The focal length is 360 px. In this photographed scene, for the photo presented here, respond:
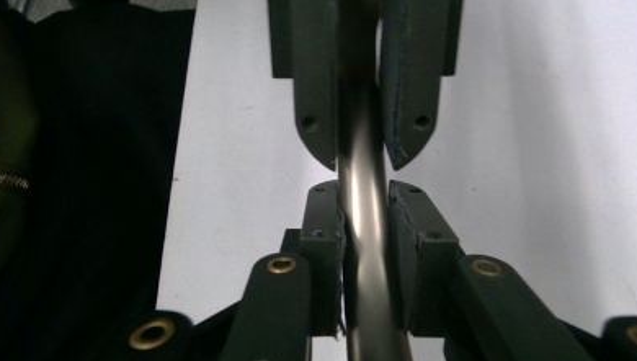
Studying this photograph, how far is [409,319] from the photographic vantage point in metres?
0.071

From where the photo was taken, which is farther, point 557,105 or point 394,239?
point 557,105

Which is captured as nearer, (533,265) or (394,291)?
(394,291)

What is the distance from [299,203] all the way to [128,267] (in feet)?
0.474

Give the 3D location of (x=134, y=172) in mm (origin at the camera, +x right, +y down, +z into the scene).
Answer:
(-120, -5, 235)

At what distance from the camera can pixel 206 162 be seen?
16.2cm

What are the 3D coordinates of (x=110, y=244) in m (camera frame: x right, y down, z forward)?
(-0.131, 0.040, 0.226)

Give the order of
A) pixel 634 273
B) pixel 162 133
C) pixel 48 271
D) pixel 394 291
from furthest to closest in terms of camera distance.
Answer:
pixel 162 133, pixel 48 271, pixel 634 273, pixel 394 291

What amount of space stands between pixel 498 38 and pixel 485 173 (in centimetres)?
7.3

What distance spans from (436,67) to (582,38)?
0.160 m

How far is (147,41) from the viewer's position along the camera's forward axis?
0.261 m

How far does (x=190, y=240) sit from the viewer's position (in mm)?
151

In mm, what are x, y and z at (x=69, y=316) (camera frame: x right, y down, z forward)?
(-145, 79, 209)

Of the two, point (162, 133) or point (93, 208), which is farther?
point (162, 133)

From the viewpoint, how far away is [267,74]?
175mm

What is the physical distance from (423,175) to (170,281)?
115 mm

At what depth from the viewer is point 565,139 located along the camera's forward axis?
0.507 feet

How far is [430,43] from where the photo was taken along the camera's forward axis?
6.4cm

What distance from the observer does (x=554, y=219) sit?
0.144m

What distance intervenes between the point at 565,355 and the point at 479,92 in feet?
0.472

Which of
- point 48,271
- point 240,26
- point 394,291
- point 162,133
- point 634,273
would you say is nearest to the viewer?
point 394,291

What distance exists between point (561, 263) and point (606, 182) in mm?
43

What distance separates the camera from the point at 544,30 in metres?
0.173
